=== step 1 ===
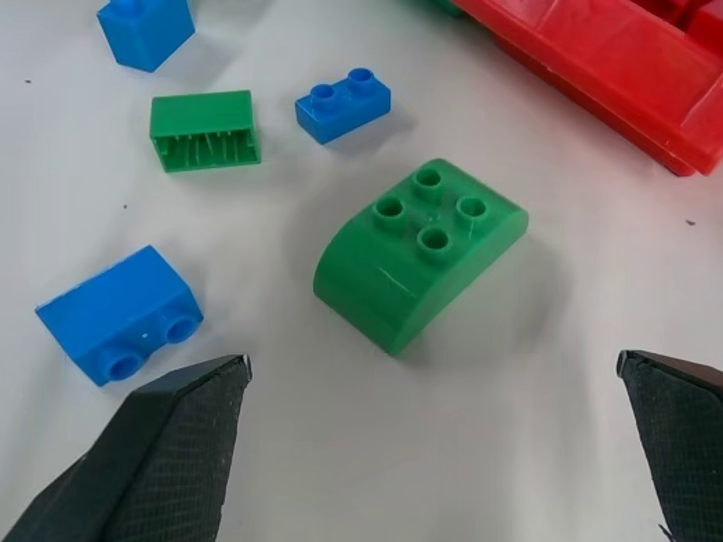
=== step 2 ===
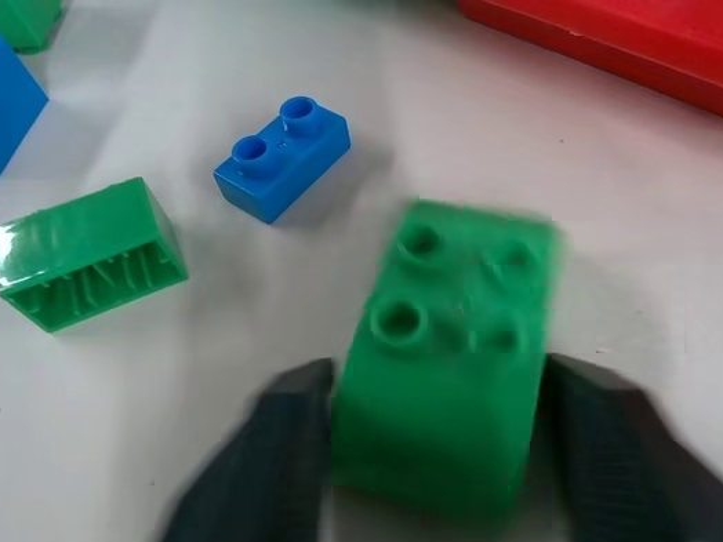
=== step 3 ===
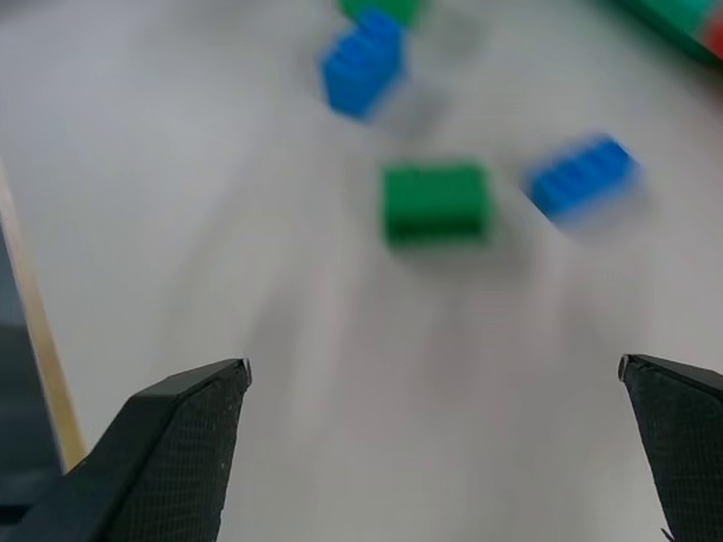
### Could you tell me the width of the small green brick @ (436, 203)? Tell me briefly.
Best guess: 3.3 centimetres.

